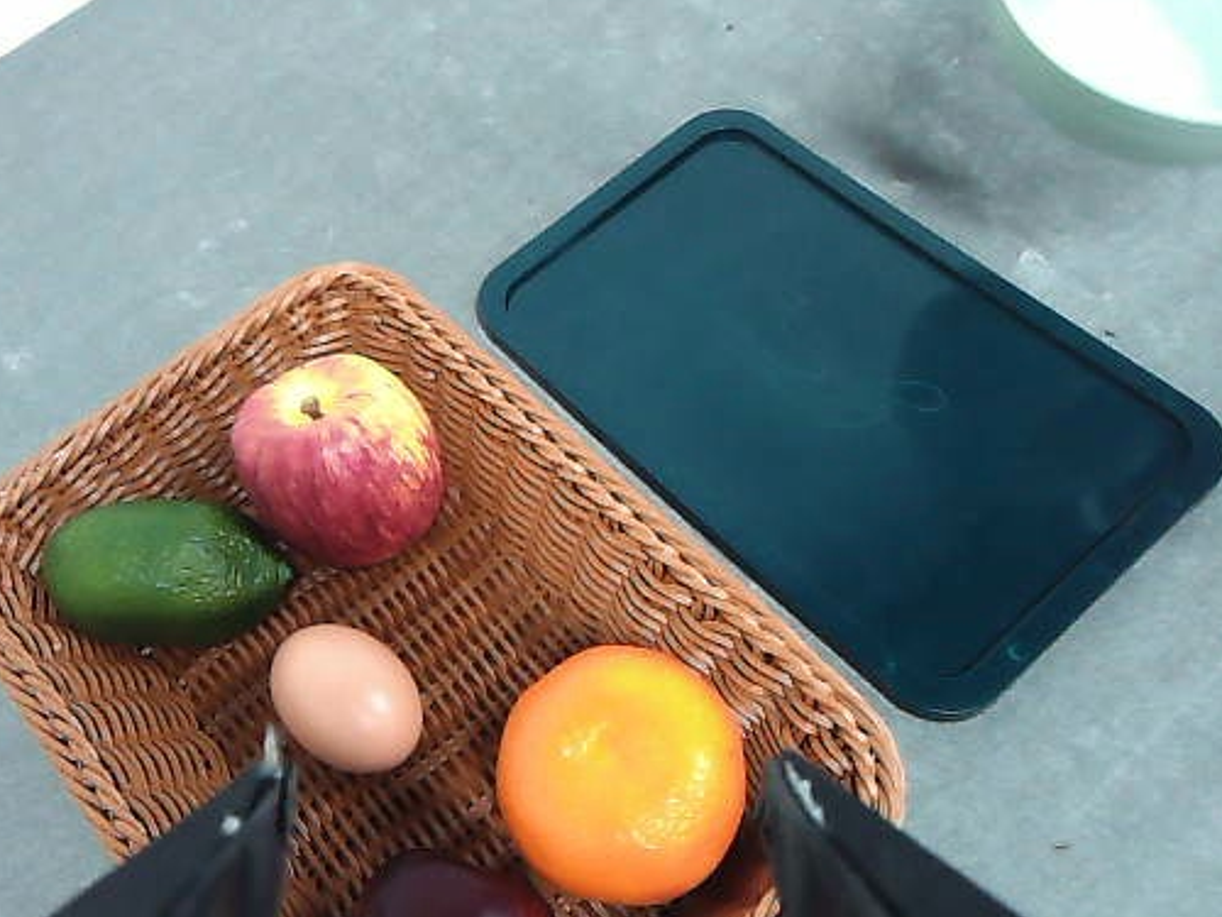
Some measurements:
In standard pixel coordinates, does the green avocado have a smaller x-coordinate than the egg at [343, 690]? yes
Suppose the egg at [343, 690] was accidentally set down in the green avocado's spot. To return it, should it go left or right in this view? right
If I flick the red apple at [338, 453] sideways toward whichever left-or-right border of the image is closest, does it go left or right? left
In pixel coordinates with the origin at the top-left and y increasing downward, which has the smaller y value: the egg at [343, 690] or the red apple? the red apple
If the image were cropped to keep only x < width / 2, would the red apple be cut out? no
